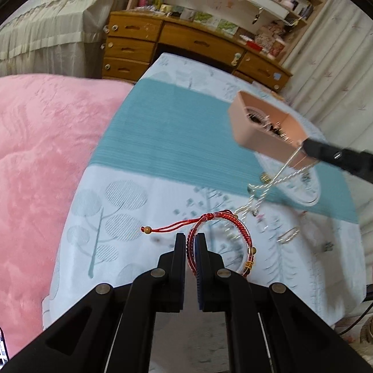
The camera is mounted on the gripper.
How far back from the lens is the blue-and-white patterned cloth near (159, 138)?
226 millimeters
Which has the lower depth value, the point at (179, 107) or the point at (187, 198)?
the point at (187, 198)
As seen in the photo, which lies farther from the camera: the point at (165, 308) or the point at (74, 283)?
the point at (74, 283)
